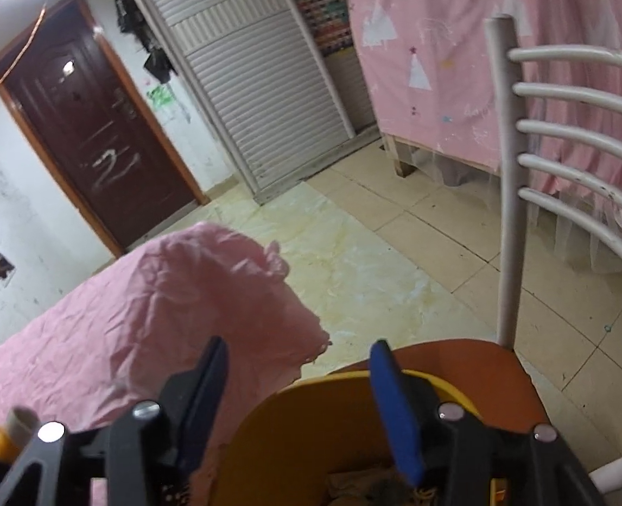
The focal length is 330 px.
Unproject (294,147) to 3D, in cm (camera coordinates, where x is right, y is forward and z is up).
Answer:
(-9.9, 199.6, 65.1)

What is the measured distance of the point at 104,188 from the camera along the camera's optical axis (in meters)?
2.184

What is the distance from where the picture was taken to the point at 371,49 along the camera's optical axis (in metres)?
1.252

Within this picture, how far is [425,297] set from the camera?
108.2 cm

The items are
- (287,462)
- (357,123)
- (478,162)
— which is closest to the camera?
(287,462)

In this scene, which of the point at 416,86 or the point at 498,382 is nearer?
the point at 498,382

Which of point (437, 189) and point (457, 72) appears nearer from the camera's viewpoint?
point (457, 72)

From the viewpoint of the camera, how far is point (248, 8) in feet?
4.868

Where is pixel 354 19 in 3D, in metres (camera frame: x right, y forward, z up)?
(0.205, 1.230, 1.048)

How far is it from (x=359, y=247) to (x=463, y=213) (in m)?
0.474

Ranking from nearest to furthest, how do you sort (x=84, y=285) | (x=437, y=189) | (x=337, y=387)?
(x=337, y=387)
(x=84, y=285)
(x=437, y=189)

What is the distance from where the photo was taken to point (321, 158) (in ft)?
6.819

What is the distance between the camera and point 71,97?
177.2cm

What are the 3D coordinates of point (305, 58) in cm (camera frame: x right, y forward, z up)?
(-2.1, 175.2, 115.3)

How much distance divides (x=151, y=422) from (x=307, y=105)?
6.737ft

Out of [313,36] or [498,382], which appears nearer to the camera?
[498,382]

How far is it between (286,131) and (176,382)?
1.997 m

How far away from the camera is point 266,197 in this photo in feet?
6.798

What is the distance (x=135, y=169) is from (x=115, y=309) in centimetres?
240.9

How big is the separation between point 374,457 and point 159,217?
8.352ft

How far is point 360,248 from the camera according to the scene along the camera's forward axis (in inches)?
54.99

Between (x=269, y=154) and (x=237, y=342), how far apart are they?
1.768m

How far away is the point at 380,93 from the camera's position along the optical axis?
1385 mm
